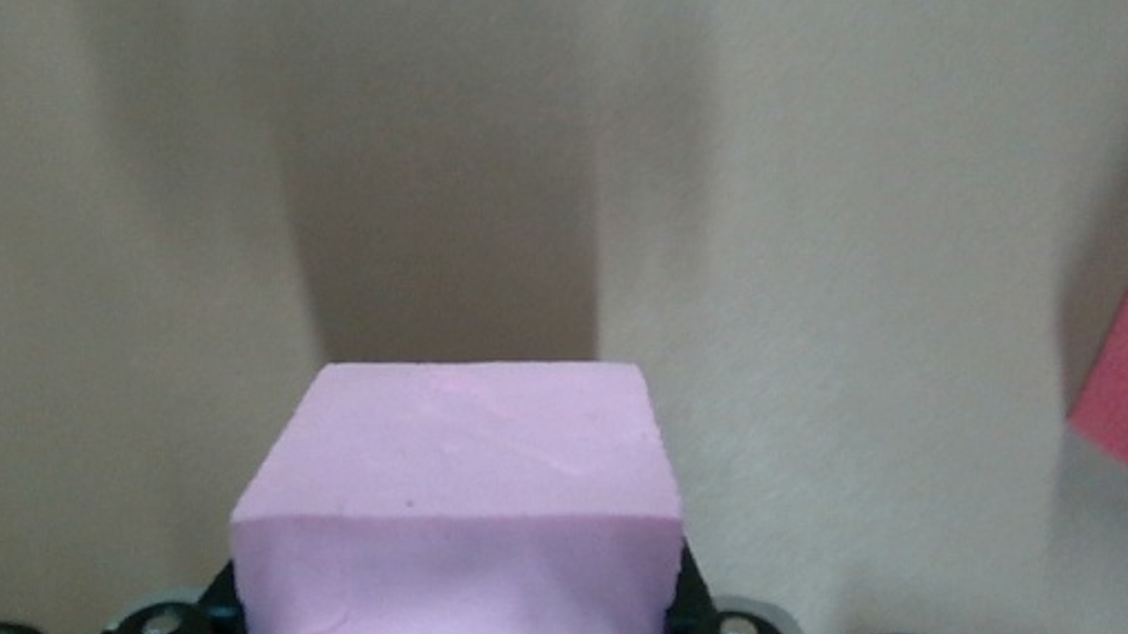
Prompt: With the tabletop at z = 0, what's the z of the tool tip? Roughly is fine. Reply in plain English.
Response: I'd estimate 59 millimetres.

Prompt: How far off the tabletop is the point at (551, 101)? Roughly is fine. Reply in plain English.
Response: Its height is 0 millimetres.

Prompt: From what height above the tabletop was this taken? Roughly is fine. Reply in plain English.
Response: It's 205 millimetres up.

